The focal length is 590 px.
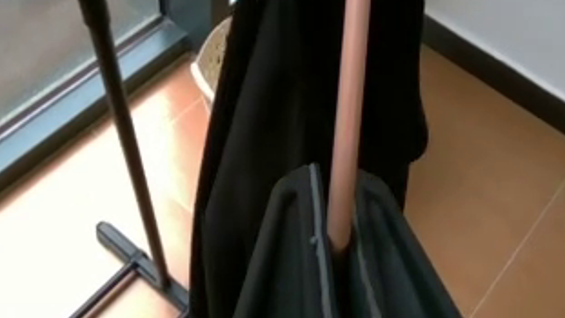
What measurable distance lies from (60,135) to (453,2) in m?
1.016

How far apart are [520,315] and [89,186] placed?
3.265 ft

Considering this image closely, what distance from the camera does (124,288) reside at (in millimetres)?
1221

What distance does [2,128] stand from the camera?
1343 millimetres

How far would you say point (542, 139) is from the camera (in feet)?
4.963

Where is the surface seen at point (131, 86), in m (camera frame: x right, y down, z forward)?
(-0.371, -0.176, 1.477)

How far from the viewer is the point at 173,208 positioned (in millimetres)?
1344

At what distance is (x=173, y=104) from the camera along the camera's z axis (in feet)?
4.881

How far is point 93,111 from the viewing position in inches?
55.50

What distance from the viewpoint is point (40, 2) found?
125.9 centimetres

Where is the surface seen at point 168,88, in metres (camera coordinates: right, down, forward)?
(-0.288, -0.175, 1.512)

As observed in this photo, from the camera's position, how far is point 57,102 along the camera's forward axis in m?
1.399

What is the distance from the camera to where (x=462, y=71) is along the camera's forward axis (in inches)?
63.09

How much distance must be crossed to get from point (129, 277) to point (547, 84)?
111.1 centimetres

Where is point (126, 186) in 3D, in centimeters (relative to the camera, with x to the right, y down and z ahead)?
(-35.8, 6.4, 135.4)
